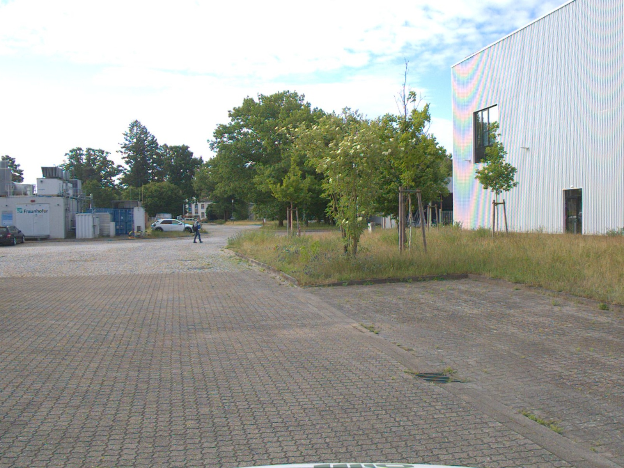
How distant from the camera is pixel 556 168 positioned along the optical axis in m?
41.7

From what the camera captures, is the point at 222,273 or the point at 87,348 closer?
the point at 87,348

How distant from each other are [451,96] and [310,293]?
47326 millimetres

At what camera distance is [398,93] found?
17.3 meters

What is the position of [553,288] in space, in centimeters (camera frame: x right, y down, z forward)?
(470, 102, 1213)

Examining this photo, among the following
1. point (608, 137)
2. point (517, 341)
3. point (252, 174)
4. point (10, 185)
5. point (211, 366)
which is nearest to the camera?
point (211, 366)

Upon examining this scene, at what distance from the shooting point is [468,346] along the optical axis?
808 cm

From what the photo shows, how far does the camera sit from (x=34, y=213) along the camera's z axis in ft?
179

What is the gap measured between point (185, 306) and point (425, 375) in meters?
6.34

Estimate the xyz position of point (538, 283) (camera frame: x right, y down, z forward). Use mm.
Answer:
(4590, 963, 12665)

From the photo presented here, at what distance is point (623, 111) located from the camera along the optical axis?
3530 centimetres

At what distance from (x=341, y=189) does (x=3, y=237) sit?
38588 mm

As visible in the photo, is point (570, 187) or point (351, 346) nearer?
point (351, 346)

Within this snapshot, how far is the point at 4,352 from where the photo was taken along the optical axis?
26.4 feet

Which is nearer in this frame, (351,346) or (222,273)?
(351,346)

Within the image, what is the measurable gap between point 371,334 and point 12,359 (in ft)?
15.5

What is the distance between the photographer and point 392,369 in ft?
23.3

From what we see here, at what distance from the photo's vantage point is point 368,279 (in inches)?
589

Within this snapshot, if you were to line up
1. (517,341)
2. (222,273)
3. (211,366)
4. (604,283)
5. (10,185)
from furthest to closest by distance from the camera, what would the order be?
(10,185) > (222,273) > (604,283) > (517,341) > (211,366)

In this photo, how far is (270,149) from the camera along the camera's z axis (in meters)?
74.9

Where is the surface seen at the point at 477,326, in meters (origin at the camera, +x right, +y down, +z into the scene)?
(2.49, 1.32, 9.37)

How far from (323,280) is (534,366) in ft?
27.7

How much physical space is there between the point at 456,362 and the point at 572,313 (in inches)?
147
